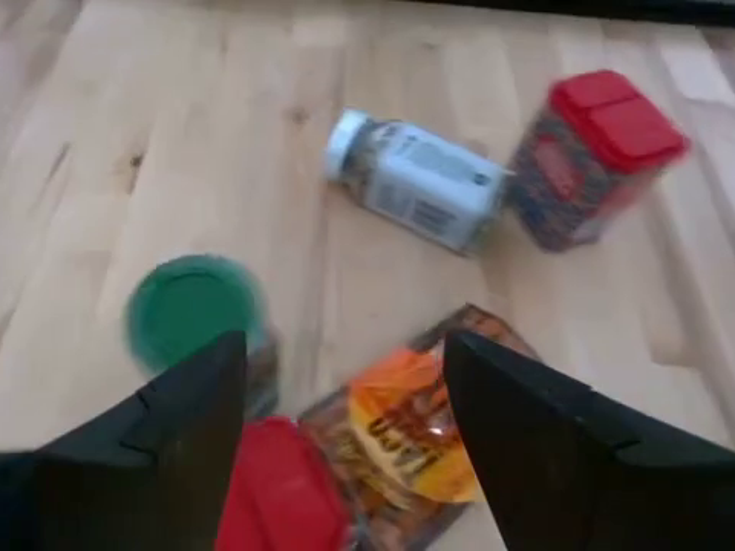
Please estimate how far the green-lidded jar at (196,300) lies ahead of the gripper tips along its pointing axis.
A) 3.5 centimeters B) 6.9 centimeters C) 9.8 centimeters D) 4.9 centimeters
D

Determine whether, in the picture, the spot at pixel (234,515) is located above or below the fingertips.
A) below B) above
A

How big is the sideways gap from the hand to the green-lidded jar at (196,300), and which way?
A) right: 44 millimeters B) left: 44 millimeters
B

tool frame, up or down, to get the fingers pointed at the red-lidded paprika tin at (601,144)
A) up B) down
A

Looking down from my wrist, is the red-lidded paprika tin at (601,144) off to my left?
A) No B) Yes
A

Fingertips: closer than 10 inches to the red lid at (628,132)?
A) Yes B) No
A

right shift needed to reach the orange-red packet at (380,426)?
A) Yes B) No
A

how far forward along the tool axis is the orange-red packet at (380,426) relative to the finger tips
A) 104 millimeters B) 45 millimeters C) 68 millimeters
A

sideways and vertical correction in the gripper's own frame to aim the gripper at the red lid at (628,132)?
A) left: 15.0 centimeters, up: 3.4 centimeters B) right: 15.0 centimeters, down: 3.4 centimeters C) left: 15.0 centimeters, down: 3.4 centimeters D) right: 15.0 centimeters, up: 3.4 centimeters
D

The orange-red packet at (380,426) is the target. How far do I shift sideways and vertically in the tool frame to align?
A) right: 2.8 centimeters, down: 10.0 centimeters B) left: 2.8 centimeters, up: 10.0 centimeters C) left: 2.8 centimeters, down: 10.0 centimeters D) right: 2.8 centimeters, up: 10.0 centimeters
A

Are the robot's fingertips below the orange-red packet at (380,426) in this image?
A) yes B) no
B

